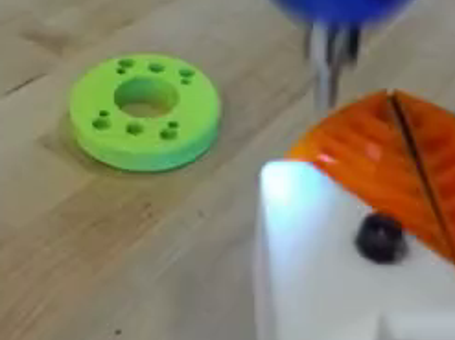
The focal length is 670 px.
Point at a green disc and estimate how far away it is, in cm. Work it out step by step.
Position in the image: (142, 105)
Opposite edges: (70, 113), (220, 113)
Apparent span = 220 - 70 = 150 px
Physical span ≈ 8.6 cm
Depth = focal length × physical span / apparent span = 670 × 8.6 / 150 = 38.4 cm
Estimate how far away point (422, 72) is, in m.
0.479
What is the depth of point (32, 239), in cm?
33.5
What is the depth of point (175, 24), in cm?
49.4
